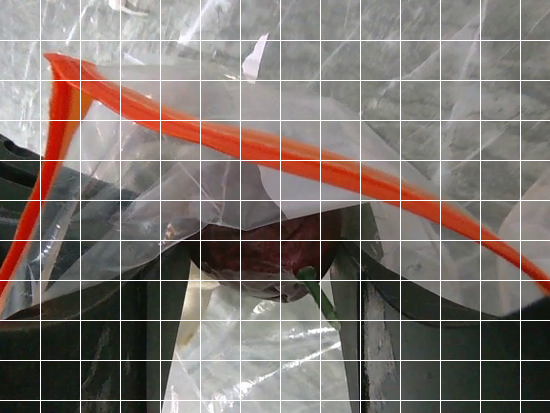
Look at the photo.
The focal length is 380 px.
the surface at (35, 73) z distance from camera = 0.33m
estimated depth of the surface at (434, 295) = 0.09m
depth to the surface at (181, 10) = 0.19m
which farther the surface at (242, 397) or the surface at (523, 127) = the surface at (242, 397)
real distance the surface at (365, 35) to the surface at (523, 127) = 0.06m
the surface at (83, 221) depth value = 0.12m
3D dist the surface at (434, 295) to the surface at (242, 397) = 0.17m
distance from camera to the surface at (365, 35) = 0.13m
